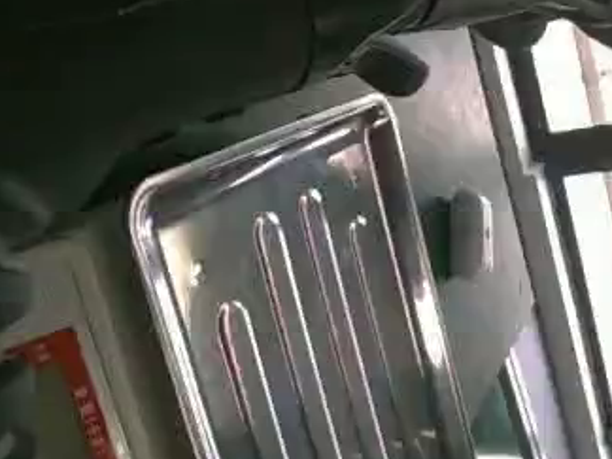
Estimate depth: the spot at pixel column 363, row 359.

Around 45.7 cm

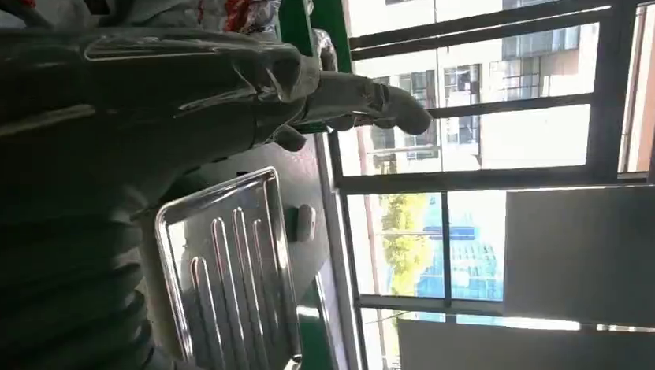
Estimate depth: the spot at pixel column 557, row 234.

Around 165.5 cm

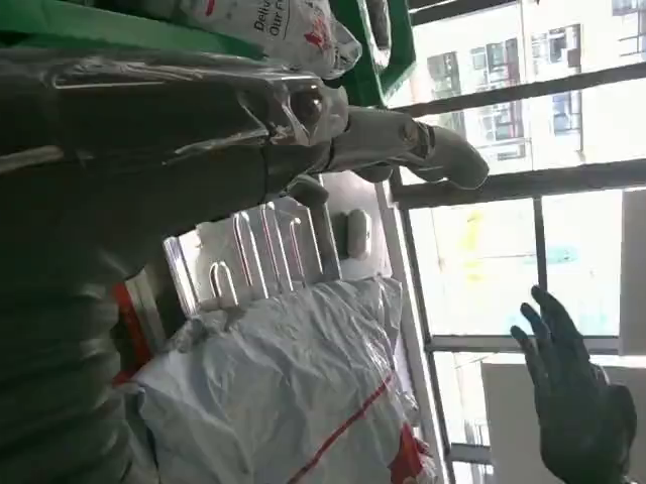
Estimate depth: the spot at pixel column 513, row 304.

Around 224.9 cm

